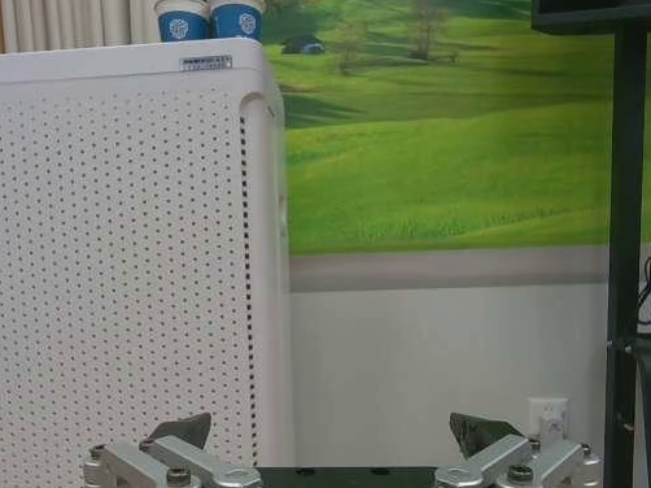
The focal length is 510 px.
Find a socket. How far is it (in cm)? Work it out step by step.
Position in the image: (546, 412)
Opposite edges: (529, 421), (567, 421)
Span in pixels = 567 − 529 = 38 px
True span ≈ 7.9 cm
Depth = focal length × true span / span in pixels = 510 × 7.9 / 38 = 106.0 cm
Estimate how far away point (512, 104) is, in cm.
109.1
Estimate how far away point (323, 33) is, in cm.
111.3
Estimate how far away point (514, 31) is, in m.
1.077
